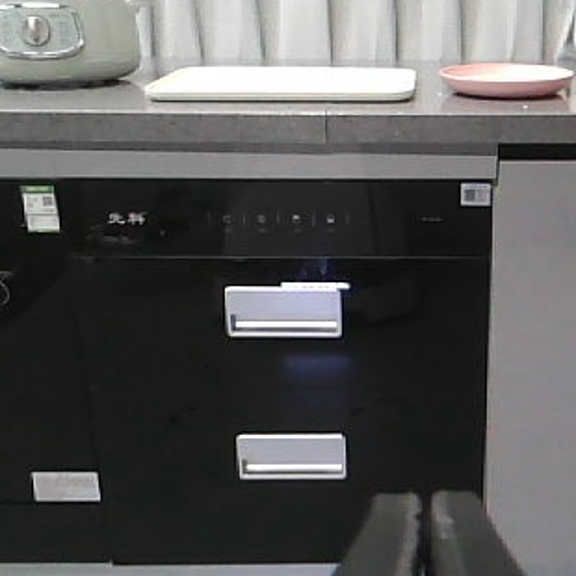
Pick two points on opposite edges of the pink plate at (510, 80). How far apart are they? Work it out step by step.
Actual span ~ 17.5 cm
Edges: (445, 80), (569, 80)
Span in pixels = 569 - 445 = 124 px
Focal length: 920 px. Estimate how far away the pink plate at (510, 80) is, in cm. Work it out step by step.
Distance from the camera = focal length * actual span / span in pixels = 920 * 17.5 / 124 = 129.8 cm
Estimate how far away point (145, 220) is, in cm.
125.2
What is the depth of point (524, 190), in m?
1.231
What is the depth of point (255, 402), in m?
1.362
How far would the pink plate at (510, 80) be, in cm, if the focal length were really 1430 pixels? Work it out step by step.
Distance from the camera = focal length * actual span / span in pixels = 1430 * 17.5 / 124 = 201.8 cm
